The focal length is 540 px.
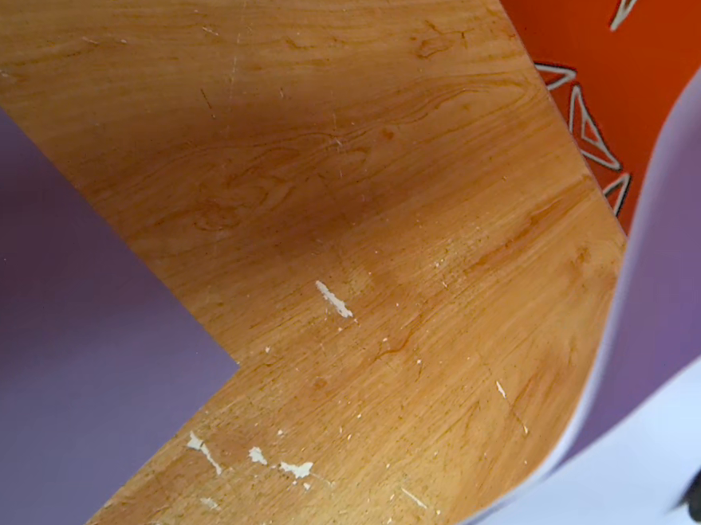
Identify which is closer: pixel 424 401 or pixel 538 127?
pixel 424 401

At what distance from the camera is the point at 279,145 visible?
0.340 metres

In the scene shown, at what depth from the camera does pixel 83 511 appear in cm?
22.5

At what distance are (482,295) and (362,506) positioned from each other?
0.568 ft

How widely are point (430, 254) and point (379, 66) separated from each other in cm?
14.6

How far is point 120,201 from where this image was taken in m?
0.278

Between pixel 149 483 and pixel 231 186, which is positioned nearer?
pixel 149 483

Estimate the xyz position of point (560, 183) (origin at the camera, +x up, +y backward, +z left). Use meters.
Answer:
(0.075, -0.515, -0.215)

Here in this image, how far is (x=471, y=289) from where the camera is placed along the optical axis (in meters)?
0.388

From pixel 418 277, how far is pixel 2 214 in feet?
0.717

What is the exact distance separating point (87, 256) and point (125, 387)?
5.6 centimetres

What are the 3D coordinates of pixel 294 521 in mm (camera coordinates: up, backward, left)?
(-117, -263, 24)

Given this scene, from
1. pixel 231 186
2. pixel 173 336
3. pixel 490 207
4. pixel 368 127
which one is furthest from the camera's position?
pixel 490 207

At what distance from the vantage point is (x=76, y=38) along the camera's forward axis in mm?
296

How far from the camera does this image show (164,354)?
0.261 m

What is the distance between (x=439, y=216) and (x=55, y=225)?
236 millimetres

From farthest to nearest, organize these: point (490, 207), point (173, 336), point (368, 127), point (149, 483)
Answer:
1. point (490, 207)
2. point (368, 127)
3. point (173, 336)
4. point (149, 483)

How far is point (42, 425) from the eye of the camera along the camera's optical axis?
0.230 m

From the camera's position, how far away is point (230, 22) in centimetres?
35.3

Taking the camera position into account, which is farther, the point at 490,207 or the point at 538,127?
the point at 538,127

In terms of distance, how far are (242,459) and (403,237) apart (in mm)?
171

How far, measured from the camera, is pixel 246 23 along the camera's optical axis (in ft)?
1.183

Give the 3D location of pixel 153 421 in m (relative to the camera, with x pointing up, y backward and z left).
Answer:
(-0.065, -0.249, 0.081)
